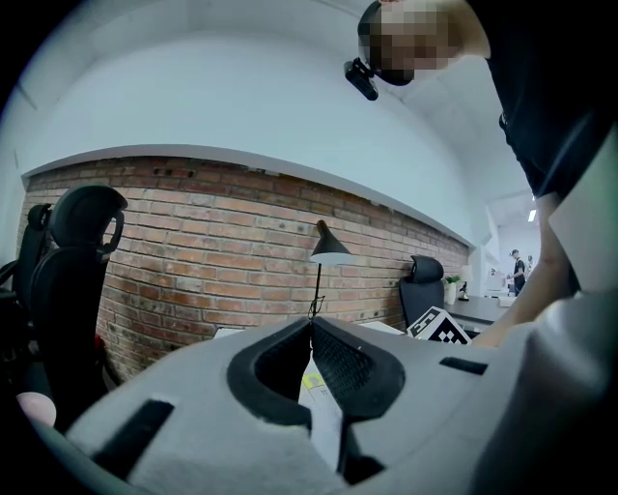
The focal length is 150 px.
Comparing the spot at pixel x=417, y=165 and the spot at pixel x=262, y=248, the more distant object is the spot at pixel x=417, y=165.
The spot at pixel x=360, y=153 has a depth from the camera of 659mm.
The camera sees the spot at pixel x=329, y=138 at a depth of 601mm.
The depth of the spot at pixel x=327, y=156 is 584mm.
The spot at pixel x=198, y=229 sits 511mm from the camera.
